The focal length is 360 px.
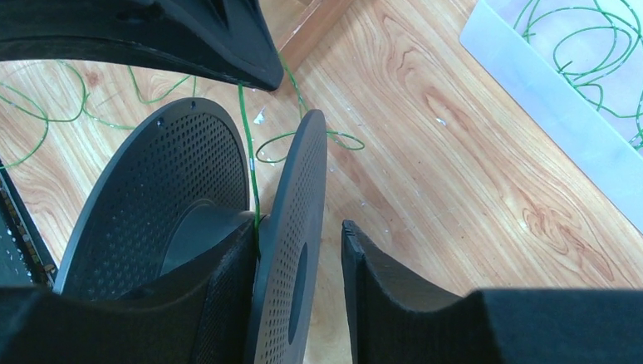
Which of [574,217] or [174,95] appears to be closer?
[574,217]

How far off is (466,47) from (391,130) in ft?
0.33

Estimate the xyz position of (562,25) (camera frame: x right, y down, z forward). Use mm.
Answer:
(210, -137, 313)

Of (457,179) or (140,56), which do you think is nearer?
(140,56)

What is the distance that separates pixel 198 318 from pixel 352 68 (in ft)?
0.96

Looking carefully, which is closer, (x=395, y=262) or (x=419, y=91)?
(x=395, y=262)

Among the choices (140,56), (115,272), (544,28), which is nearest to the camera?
(140,56)

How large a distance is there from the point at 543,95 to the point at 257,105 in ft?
0.77

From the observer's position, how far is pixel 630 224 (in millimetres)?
287

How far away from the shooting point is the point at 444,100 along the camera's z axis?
12.37 inches

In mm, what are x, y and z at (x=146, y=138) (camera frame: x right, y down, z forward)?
(-68, -17, 138)

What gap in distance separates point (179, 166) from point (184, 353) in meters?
0.11

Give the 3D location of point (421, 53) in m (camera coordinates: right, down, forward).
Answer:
(0.090, -0.116, 0.323)

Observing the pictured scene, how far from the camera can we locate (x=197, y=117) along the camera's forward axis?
0.17 meters

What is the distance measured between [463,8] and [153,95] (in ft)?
0.98

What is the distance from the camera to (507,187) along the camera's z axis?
29.8 centimetres

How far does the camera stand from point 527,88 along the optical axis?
0.29 metres

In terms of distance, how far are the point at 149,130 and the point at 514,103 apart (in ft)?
0.96

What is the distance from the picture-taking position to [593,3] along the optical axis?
0.32 m

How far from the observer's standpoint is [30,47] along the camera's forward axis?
0.07 meters

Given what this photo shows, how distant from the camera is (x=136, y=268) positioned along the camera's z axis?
0.14 metres

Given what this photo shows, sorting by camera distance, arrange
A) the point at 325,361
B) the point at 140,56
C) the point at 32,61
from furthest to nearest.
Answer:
1. the point at 32,61
2. the point at 325,361
3. the point at 140,56

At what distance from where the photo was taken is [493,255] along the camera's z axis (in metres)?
0.29
